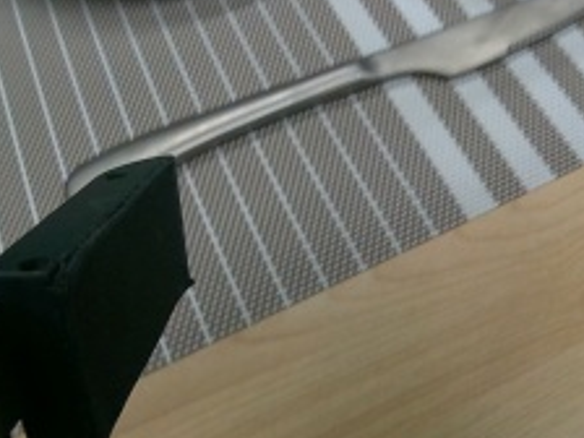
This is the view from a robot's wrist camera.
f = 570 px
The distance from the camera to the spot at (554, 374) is 15.5 cm.
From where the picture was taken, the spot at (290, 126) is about 20.2 cm away.
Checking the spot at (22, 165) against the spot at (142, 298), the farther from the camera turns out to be the spot at (22, 165).
